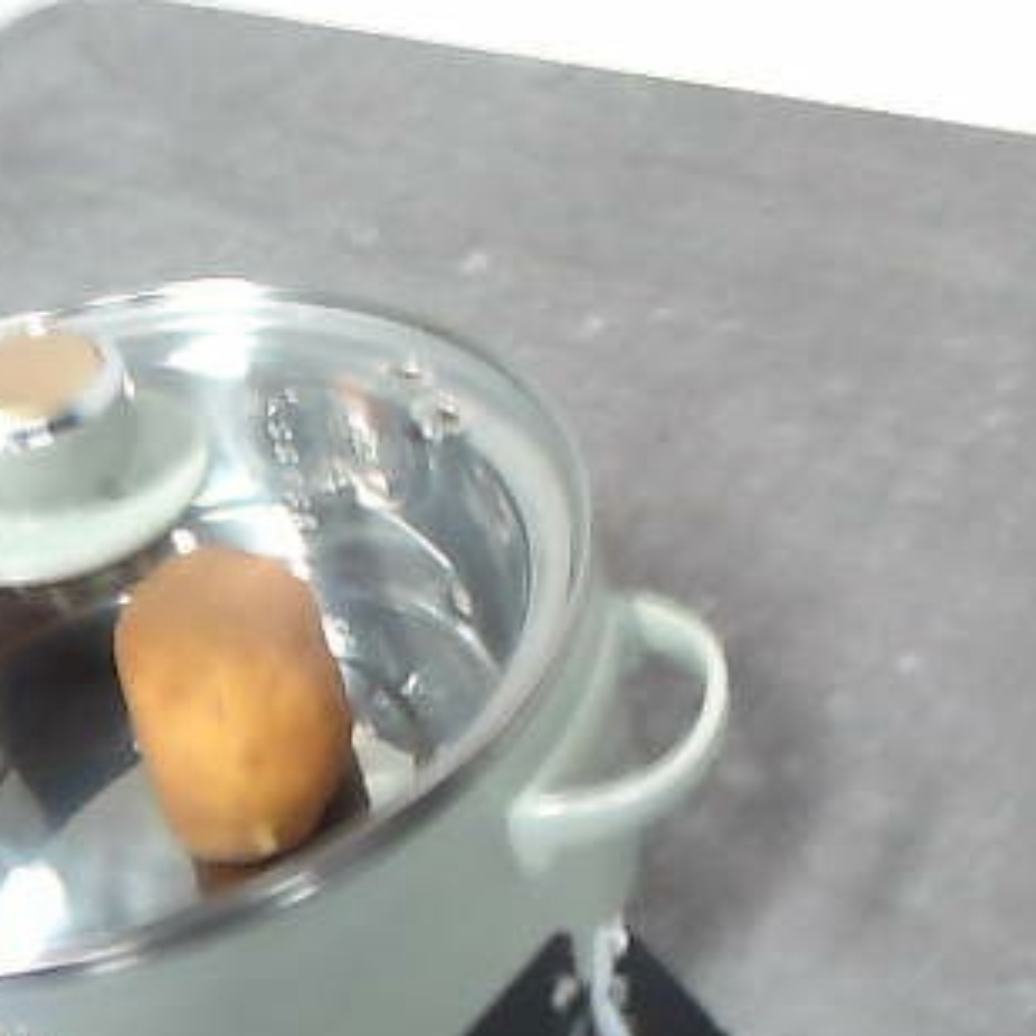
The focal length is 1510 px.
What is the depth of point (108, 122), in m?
0.856
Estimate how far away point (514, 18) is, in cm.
86.6
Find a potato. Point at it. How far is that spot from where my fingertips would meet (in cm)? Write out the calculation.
Where the fingertips would meet: at (591, 971), depth ≈ 13.4 cm
Potato: at (226, 668), depth ≈ 37.8 cm
Ahead = object depth - fingertip depth = 37.8 - 13.4 = 24.4 cm
Right of the fingertips ≈ -9.2 cm
Down from the fingertips ≈ -2.9 cm
Distance = √(ahead² + right² + down²) = √(24.4² + (-9.2)² + (-2.9)²) = 26.2 cm
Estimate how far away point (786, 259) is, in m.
0.698
